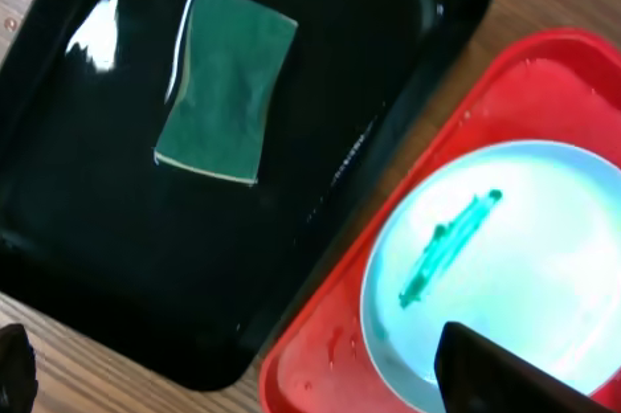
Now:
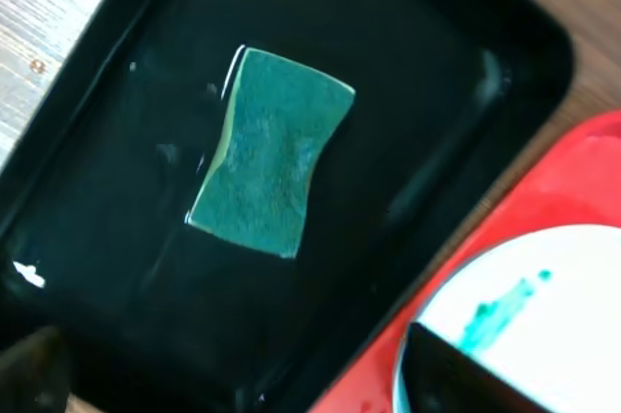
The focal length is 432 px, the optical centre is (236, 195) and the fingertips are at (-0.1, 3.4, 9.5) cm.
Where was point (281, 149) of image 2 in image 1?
[233, 82]
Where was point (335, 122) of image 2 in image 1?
[282, 53]
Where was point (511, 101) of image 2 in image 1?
[444, 26]
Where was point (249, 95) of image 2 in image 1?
[200, 34]
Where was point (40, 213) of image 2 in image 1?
[22, 160]
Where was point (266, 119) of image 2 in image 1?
[218, 55]
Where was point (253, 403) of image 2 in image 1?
[231, 332]
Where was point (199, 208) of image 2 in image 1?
[163, 142]
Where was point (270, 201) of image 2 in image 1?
[227, 131]
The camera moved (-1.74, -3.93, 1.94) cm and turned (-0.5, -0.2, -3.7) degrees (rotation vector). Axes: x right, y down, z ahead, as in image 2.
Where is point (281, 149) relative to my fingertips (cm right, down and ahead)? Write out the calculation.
In image 1: (233, 82)
Lens distortion: small
With the camera's turn undone = (233, 82) rotated by (0.5, 0.2, 3.7) degrees = (242, 78)
Shift in y = 78 - 149 = -71 px
Pixels from centre = 78 - 195 = -117 px
Depth = (focal length · move down - pixels from centre · move ahead) / shift = (432 · (-3.93) - (-117) · 1.94) / (-71) = (-1697.76 - (-226.98)) / (-71) = -1470.78 / (-71) = 20.7 cm
Right of the camera = (x - centre x) · depth / focal length = (281 - 236) · 20.7 / 432 = 2.2 cm
Down from the camera = (y - centre y) · depth / focal length = (149 - 195) · 20.7 / 432 = -2.2 cm
From the fingertips = (right, down, depth) - fingertips = (2.2, -2.2, 20.7) - (-0.1, 3.4, 9.5) = (2.3, -5.6, 11.2) cm
If I closed now, would that point be between the fingertips? no
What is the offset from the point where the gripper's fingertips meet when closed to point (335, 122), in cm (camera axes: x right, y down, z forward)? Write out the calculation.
In image 1: (282, 53)
Lens distortion: small
With the camera's turn undone = (282, 53) rotated by (0.5, 0.2, 3.7) degrees = (293, 52)
Shift in y = 52 - 122 = -70 px
Pixels from centre = 52 - 195 = -143 px
Depth = (focal length · move down - pixels from centre · move ahead) / shift = (432 · (-3.93) - (-143) · 1.94) / (-70) = (-1697.76 - (-277.42)) / (-70) = -1420.34 / (-70) = 20.3 cm
Right of the camera = (x - centre x) · depth / focal length = (335 - 236) · 20.3 / 432 = 4.7 cm
Down from the camera = (y - centre y) · depth / focal length = (122 - 195) · 20.3 / 432 = -3.4 cm
From the fingertips = (right, down, depth) - fingertips = (4.7, -3.4, 20.3) - (-0.1, 3.4, 9.5) = (4.8, -6.8, 10.8) cm
If I closed now, would that point be between the fingertips? no
